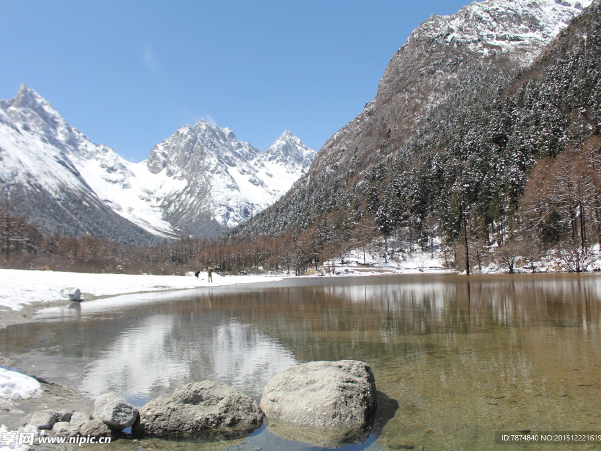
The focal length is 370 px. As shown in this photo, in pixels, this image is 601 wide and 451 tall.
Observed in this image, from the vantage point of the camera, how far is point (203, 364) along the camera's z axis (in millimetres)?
11198

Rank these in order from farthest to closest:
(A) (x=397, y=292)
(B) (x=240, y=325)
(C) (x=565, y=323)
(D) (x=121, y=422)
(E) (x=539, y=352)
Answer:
(A) (x=397, y=292), (B) (x=240, y=325), (C) (x=565, y=323), (E) (x=539, y=352), (D) (x=121, y=422)

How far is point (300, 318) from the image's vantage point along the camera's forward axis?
20.1 meters

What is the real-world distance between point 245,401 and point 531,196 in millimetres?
76202

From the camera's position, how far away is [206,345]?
45.4 ft

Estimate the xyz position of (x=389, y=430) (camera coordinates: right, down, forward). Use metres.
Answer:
(1.59, 3.66, 6.53)

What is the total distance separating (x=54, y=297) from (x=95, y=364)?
23.4 meters

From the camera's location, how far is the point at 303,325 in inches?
699

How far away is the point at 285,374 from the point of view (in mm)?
8383

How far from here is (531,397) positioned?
7.29 meters

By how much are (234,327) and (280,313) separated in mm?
5200

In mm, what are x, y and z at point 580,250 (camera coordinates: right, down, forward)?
(41805, 3774, 53817)

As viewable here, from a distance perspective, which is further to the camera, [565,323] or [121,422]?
[565,323]

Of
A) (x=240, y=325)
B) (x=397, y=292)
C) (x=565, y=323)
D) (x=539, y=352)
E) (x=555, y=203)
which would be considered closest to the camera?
(x=539, y=352)

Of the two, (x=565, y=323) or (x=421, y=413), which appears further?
(x=565, y=323)

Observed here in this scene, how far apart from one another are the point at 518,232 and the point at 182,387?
78066 mm

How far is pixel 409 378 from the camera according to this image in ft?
29.9

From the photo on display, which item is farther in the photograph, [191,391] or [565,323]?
[565,323]

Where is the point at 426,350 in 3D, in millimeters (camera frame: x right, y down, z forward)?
(3971, 3951, 11480)

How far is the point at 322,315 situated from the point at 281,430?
1431 centimetres

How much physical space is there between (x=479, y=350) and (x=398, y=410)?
5.05 meters

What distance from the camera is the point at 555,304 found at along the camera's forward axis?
20.5 m

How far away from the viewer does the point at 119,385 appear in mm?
9466
